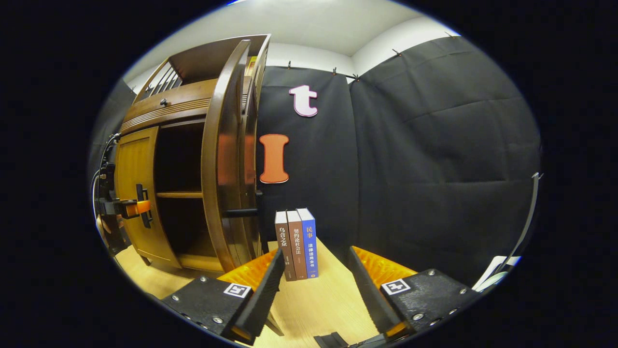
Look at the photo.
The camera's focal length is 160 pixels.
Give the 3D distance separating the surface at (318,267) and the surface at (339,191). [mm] About 589mm.
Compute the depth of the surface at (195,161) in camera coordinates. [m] Roughly 0.660m from the viewpoint.
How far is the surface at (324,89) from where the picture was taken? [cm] The depth is 103.7cm.
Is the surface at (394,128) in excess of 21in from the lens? Yes
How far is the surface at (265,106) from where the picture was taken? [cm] The camera is 92.5cm from the surface at (265,106).
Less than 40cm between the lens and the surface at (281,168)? No
